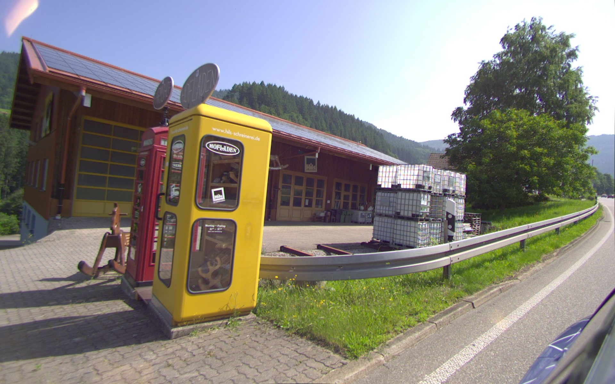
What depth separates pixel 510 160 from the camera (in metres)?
25.5

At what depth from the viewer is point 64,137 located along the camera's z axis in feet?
45.6

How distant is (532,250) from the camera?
24.2 feet

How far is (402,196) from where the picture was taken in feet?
45.2

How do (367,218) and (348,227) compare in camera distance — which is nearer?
(348,227)

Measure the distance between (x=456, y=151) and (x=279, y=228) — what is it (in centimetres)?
1879

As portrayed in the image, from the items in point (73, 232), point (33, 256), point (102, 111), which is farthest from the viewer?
point (102, 111)

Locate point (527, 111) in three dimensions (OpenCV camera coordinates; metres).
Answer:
(19.88, -6.54, 28.26)

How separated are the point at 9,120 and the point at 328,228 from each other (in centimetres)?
2444

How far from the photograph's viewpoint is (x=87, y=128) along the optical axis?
14.7 meters

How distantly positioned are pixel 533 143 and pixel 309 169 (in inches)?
753

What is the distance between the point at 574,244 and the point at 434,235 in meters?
5.53

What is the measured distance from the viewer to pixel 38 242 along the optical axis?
10.4 meters

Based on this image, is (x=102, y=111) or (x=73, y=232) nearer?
(x=73, y=232)

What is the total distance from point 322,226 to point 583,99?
29409mm

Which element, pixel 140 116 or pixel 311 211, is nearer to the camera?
pixel 140 116

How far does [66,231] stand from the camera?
38.7 ft

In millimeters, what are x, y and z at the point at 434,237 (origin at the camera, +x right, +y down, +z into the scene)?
(5179, 1873, 12588)

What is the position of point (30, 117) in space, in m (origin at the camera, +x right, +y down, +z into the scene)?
(-19.89, -4.98, 23.22)

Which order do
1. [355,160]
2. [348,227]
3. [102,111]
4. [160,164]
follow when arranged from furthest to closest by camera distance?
[355,160]
[348,227]
[102,111]
[160,164]

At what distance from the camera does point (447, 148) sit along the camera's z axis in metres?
30.0

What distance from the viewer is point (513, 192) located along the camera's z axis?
2368 cm

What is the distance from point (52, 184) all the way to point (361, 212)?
21158mm
